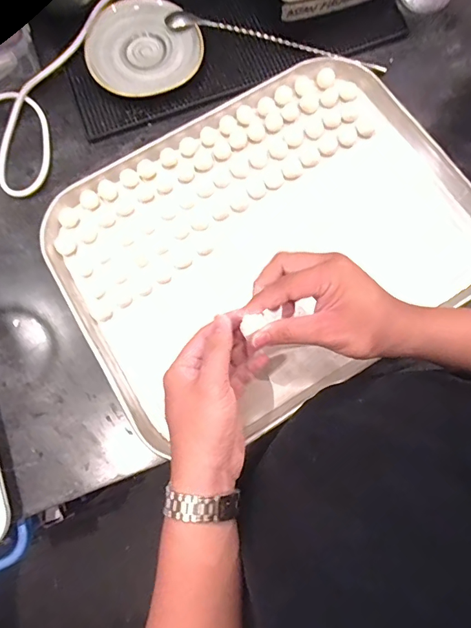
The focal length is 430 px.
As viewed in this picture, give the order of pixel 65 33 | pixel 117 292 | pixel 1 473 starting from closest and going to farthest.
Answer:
pixel 1 473 → pixel 117 292 → pixel 65 33

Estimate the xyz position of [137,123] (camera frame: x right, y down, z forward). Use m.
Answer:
(-0.125, -0.244, 0.552)

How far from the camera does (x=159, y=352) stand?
19.35 inches

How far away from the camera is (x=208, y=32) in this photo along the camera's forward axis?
550 millimetres

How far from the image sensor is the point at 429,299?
512 millimetres

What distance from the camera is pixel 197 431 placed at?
332mm

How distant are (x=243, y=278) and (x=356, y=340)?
0.623 feet

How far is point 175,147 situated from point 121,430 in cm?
34.5

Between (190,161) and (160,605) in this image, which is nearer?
(160,605)

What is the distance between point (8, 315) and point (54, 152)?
0.702 feet

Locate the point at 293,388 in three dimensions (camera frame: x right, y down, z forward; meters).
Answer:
(0.063, 0.081, 0.474)

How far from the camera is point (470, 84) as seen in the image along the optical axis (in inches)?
22.05

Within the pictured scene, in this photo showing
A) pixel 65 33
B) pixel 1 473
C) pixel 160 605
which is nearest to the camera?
pixel 160 605

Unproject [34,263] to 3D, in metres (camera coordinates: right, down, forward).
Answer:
(-0.241, -0.060, 0.516)

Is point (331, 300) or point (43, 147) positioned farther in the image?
point (43, 147)

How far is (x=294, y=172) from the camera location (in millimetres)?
533

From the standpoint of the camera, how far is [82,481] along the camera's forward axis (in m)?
0.46

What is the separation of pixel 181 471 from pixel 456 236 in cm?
41.1

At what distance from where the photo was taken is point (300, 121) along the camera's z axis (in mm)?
550

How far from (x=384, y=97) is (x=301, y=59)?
0.12m

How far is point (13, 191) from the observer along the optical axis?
0.53 metres

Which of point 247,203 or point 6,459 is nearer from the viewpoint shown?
point 6,459

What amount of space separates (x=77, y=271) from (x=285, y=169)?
0.921 feet
